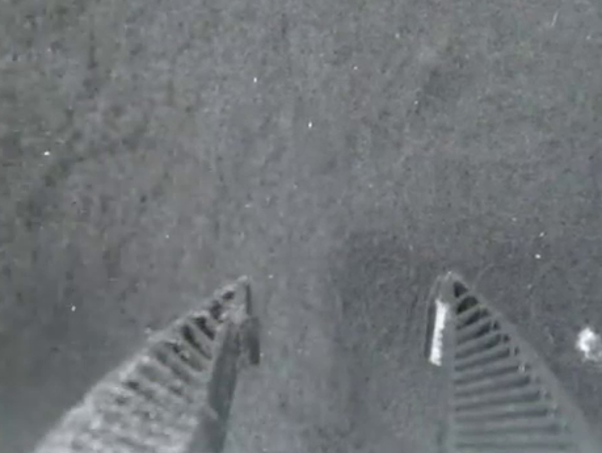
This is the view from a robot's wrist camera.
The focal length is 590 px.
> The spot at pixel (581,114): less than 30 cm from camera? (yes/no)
yes
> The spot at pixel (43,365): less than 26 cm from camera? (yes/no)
yes
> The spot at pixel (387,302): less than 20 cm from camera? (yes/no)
yes
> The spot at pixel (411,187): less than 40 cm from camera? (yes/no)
yes
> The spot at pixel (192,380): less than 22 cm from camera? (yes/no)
yes
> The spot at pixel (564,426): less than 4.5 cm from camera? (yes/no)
no
